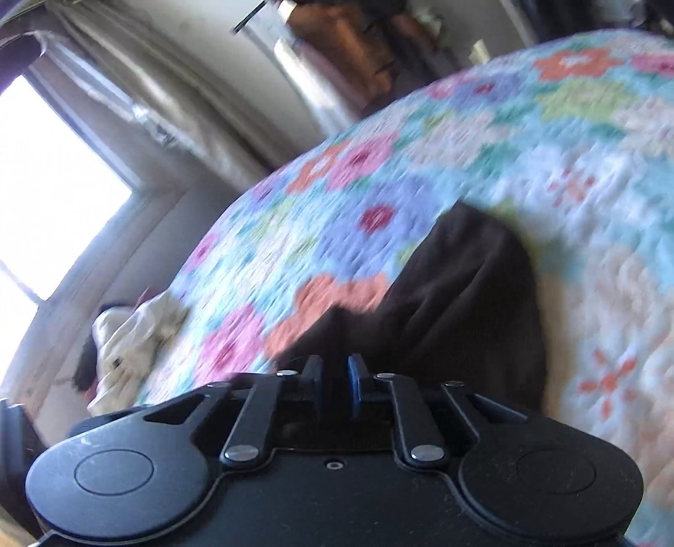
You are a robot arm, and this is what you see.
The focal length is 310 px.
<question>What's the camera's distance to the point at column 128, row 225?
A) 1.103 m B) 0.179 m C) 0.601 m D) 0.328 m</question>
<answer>A</answer>
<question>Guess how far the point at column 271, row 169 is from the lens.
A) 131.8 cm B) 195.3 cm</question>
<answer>A</answer>
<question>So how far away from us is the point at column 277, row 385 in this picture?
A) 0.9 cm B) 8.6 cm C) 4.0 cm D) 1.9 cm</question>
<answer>B</answer>
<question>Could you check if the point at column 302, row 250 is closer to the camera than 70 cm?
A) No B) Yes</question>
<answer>B</answer>
